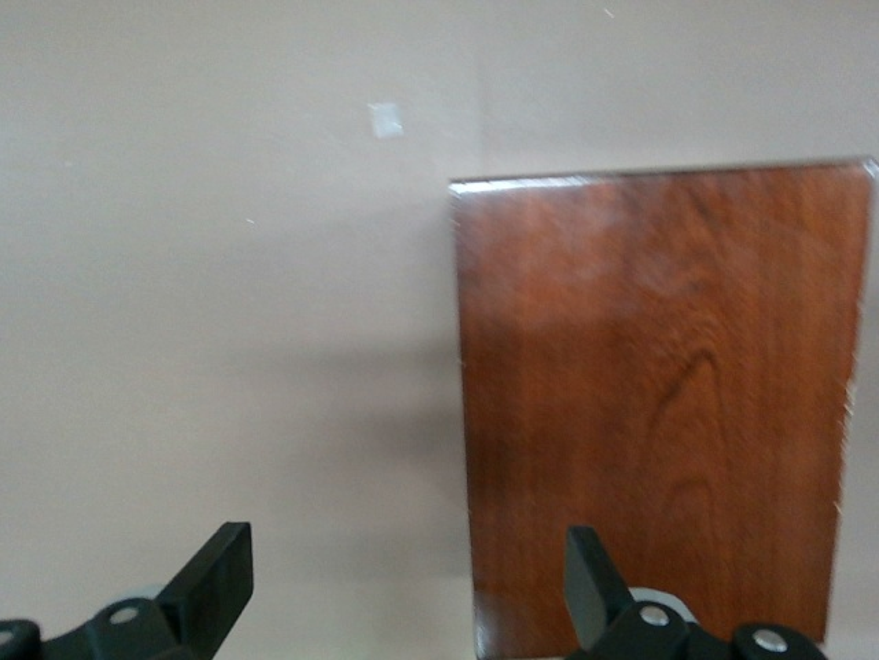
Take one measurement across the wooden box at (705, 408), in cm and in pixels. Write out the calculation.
Real span: about 25.1 cm
Edges: (465, 419), (848, 402)
Span in the image = sqrt((848 - 465)^2 + (419 - 402)^2) = 383 px
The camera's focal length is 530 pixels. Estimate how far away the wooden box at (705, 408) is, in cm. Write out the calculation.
Depth = focal length * real span / span in the image = 530 * 25.1 / 383 = 34.7 cm
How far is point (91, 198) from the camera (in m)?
0.52
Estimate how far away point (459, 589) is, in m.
0.61
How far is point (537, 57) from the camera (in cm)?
49.0
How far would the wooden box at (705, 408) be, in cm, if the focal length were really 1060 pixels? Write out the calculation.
Depth = focal length * real span / span in the image = 1060 * 25.1 / 383 = 69.5 cm
